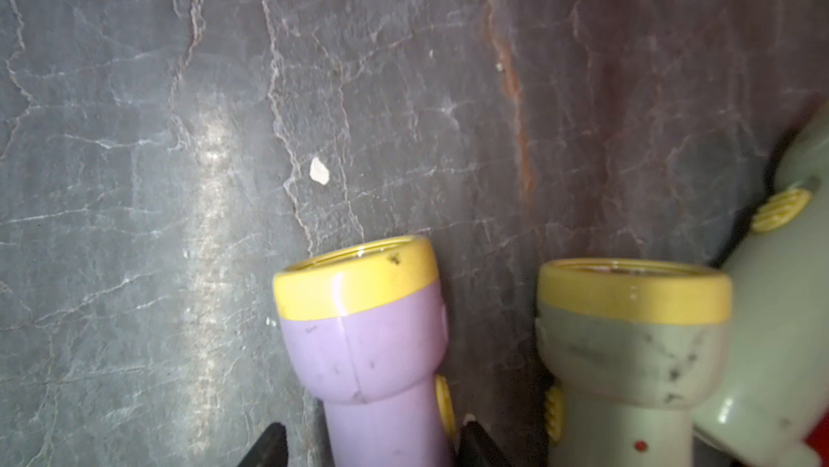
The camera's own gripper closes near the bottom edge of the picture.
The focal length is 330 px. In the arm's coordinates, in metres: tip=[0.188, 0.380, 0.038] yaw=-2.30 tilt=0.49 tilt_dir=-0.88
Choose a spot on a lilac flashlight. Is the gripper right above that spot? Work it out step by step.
Lilac flashlight: pixel (361, 357)
Where the gripper would land: (369, 446)
Gap right in the image: about -0.003 m
Gap up in the image: about 0.029 m
Image right, in the arm's axes = (cos(yaw), sin(yaw)) = (cos(-2.30), sin(-2.30)) = (-0.666, -0.746)
Image up, in the arm's axes = (-sin(yaw), cos(yaw)) = (0.746, -0.666)
Move = gap right * image right + gap up * image up = -0.003 * (-0.666, -0.746) + 0.029 * (0.746, -0.666) = (0.024, -0.017) m
Target = tip + move = (0.188, 0.380) + (0.024, -0.017) = (0.212, 0.363) m
Length of the move = sqrt(0.024^2 + (-0.017)^2) = 0.029 m
Lined up (within 0.02 m)? 0.029 >= 0.02, so no
